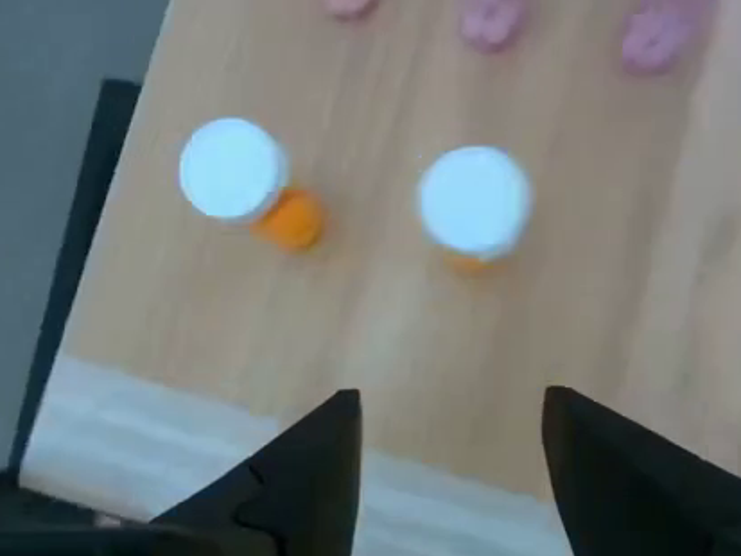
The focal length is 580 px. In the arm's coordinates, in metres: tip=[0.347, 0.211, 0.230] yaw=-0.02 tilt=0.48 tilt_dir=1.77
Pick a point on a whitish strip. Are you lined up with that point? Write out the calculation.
Whitish strip: at (160, 434)
Where the gripper would land: (459, 401)
Gap right in the image: about -0.106 m
Gap up in the image: about -0.012 m
Image right, in the arm's axes = (cos(yaw), sin(yaw)) = (cos(-0.02), sin(-0.02)) = (1.000, -0.020)
Image up, in the arm's axes = (-sin(yaw), cos(yaw)) = (0.020, 1.000)
Move = gap right * image right + gap up * image up = -0.106 * (1.000, -0.020) + (-0.012) * (0.020, 1.000) = (-0.106, -0.010) m
Goal = tip + move = (0.347, 0.211) + (-0.106, -0.010) = (0.241, 0.201) m
Distance to move = sqrt((-0.106)^2 + (-0.010)^2) = 0.106 m
Lined up (within 0.02 m)? 0.106 >= 0.02, so no
